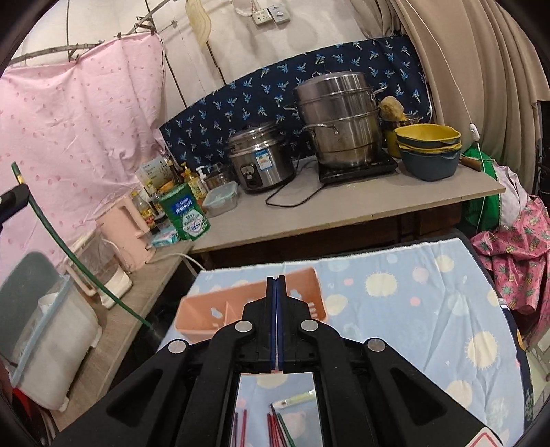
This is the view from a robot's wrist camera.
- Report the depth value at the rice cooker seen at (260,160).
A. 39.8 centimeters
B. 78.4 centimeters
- B
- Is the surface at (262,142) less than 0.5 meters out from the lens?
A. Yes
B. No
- B
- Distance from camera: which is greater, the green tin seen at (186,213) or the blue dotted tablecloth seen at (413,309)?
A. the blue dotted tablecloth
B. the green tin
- B
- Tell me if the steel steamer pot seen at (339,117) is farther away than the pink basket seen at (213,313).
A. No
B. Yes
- B
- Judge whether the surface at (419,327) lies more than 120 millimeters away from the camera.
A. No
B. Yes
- B
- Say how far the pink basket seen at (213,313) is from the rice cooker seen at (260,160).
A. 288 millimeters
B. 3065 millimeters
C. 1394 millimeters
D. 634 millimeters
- D
